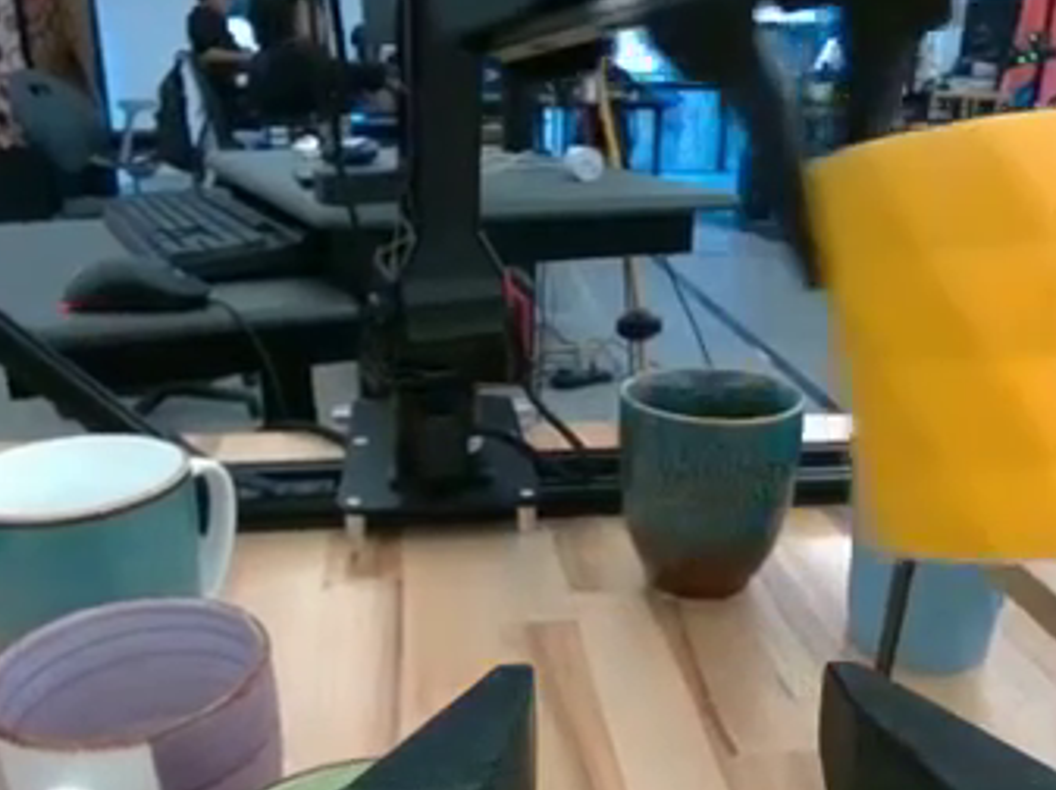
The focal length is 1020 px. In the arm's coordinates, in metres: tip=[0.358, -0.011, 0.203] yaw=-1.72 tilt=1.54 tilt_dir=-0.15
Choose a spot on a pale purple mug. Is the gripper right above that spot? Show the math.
Pale purple mug: pixel (123, 697)
Spot straight below the gripper: below the image
Gap right in the image ≈ -0.169 m
Gap up in the image ≈ 0.206 m
Image right, in the arm's axes = (cos(yaw), sin(yaw)) = (cos(-1.72), sin(-1.72)) = (-0.149, -0.989)
Image up, in the arm's axes = (-sin(yaw), cos(yaw)) = (0.989, -0.149)
Move = gap right × image right + gap up × image up = -0.169 × (-0.149, -0.989) + 0.206 × (0.989, -0.149) = (0.229, 0.136) m
New position = tip + move = (0.358, -0.011) + (0.229, 0.136) = (0.587, 0.125) m
Distance to move = √(0.229² + 0.136²) = 0.266 m
Lined up (within 0.02 m)? 0.266 ≥ 0.02, so no
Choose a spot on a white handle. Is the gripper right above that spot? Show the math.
White handle: pixel (220, 525)
Spot straight below the gripper: below the image
Gap right in the image ≈ -0.186 m
Gap up in the image ≈ 0.356 m
Image right, in the arm's axes = (cos(yaw), sin(yaw)) = (cos(-1.72), sin(-1.72)) = (-0.149, -0.989)
Image up, in the arm's axes = (-sin(yaw), cos(yaw)) = (0.989, -0.149)
Move = gap right × image right + gap up × image up = -0.186 × (-0.149, -0.989) + 0.356 × (0.989, -0.149) = (0.380, 0.131) m
New position = tip + move = (0.358, -0.011) + (0.380, 0.131) = (0.738, 0.120) m
Distance to move = √(0.380² + 0.131²) = 0.402 m
Lined up (within 0.02 m)? 0.402 ≥ 0.02, so no
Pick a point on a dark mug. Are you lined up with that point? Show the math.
Dark mug: pixel (737, 474)
Spot straight below the gripper: below the image
Gap right in the image ≈ 0.066 m
Gap up in the image ≈ 0.402 m
Image right, in the arm's axes = (cos(yaw), sin(yaw)) = (cos(-1.72), sin(-1.72)) = (-0.149, -0.989)
Image up, in the arm's axes = (-sin(yaw), cos(yaw)) = (0.989, -0.149)
Move = gap right × image right + gap up × image up = 0.066 × (-0.149, -0.989) + 0.402 × (0.989, -0.149) = (0.388, -0.125) m
New position = tip + move = (0.358, -0.011) + (0.388, -0.125) = (0.746, -0.136) m
Distance to move = √(0.388² + (-0.125)²) = 0.408 m
Lined up (within 0.02 m)? 0.408 ≥ 0.02, so no
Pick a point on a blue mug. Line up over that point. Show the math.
Blue mug: pixel (83, 531)
Spot straight below the gripper: below the image
Gap right in the image ≈ -0.200 m
Gap up in the image ≈ 0.257 m
Image right, in the arm's axes = (cos(yaw), sin(yaw)) = (cos(-1.72), sin(-1.72)) = (-0.149, -0.989)
Image up, in the arm's axes = (-sin(yaw), cos(yaw)) = (0.989, -0.149)
Move = gap right × image right + gap up × image up = -0.200 × (-0.149, -0.989) + 0.257 × (0.989, -0.149) = (0.284, 0.160) m
New position = tip + move = (0.358, -0.011) + (0.284, 0.160) = (0.642, 0.149) m
Distance to move = √(0.284² + 0.160²) = 0.326 m
Already lined up (within 0.02 m)? 0.326 ≥ 0.02, so no
